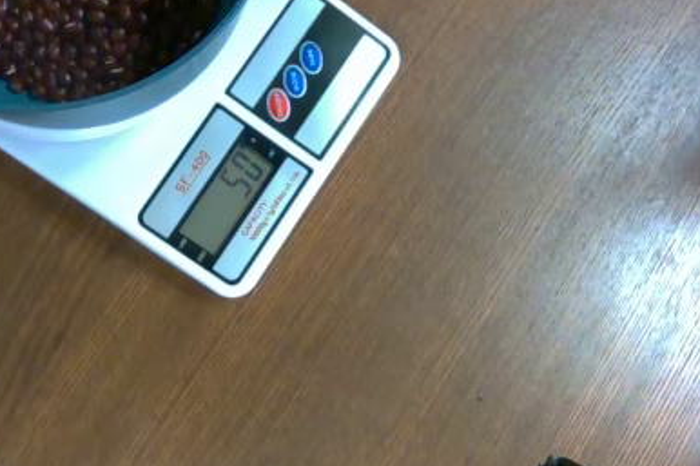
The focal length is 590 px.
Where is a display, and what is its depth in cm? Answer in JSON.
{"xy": [247, 169], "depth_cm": 27.9}
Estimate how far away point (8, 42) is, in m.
0.25
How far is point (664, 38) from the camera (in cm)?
31.8
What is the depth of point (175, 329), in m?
0.29
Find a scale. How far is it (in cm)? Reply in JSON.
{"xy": [202, 178], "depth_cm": 27.6}
